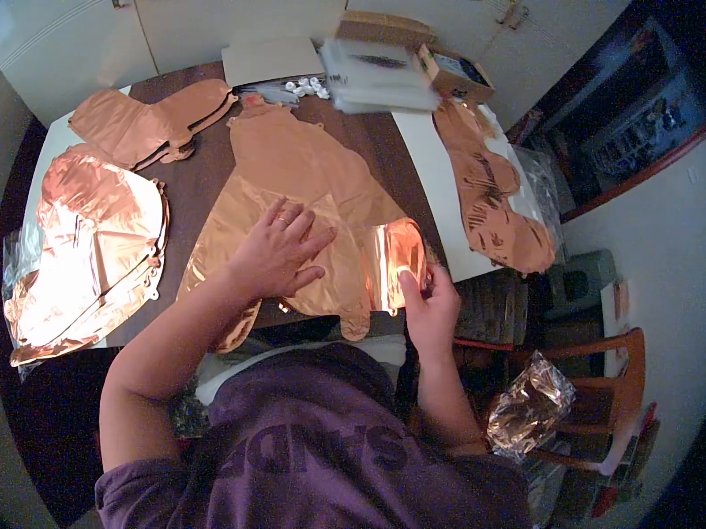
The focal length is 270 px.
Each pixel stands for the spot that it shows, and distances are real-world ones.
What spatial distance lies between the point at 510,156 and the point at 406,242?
1.404 feet

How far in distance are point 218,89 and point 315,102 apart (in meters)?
0.194

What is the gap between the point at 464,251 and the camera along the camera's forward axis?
1.478 ft

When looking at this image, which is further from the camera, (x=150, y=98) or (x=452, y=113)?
(x=452, y=113)

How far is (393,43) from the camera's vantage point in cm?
50.1

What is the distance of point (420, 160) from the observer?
0.471 meters

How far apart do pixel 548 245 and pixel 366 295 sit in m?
0.453

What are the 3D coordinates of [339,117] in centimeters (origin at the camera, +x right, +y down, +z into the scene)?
(-2.0, -27.2, 44.8)

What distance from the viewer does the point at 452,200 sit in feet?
1.535

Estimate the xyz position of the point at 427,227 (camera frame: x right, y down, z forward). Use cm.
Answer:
(12.6, -6.0, 44.0)

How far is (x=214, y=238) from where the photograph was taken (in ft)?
1.143

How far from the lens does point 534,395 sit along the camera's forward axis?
67.2 cm

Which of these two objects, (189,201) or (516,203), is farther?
(516,203)

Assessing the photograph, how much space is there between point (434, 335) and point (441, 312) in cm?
3.0

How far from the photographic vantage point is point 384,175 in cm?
44.2

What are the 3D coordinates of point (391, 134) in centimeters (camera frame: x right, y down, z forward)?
(7.8, -24.6, 47.1)

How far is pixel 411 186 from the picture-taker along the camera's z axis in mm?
452

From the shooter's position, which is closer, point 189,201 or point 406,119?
point 189,201

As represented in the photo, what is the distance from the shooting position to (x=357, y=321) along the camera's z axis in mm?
374

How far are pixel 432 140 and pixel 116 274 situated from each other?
2.006 feet

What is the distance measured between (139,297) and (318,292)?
26.3 centimetres
